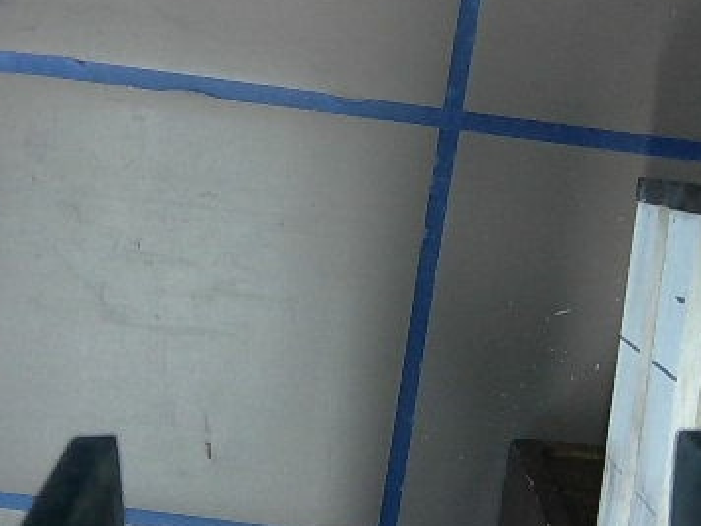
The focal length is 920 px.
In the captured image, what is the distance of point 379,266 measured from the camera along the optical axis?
0.476m

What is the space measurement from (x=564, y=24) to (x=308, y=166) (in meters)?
0.144

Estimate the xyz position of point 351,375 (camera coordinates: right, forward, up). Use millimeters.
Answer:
(0, 488, -59)

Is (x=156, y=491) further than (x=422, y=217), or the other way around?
(x=156, y=491)

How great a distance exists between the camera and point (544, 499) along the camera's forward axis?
0.428 metres

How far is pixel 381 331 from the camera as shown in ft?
1.585

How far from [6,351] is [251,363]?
0.129 metres

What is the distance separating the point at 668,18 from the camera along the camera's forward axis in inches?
17.72

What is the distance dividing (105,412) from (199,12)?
0.215 meters

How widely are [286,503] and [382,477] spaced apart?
0.054m

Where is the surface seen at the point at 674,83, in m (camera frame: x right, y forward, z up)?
(0.161, 0.457, 0.089)

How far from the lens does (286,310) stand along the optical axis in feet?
1.575

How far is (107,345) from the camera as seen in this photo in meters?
0.484

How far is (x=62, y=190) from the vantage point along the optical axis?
0.466 metres

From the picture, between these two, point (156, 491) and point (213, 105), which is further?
point (156, 491)

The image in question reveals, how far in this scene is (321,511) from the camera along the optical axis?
19.84 inches

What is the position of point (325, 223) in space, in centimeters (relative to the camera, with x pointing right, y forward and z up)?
(-1.3, 47.1, 2.0)

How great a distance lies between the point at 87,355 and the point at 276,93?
0.170 m

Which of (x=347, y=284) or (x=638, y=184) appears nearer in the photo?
(x=638, y=184)

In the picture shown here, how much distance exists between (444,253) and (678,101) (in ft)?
0.455

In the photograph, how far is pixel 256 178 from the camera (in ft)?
1.527
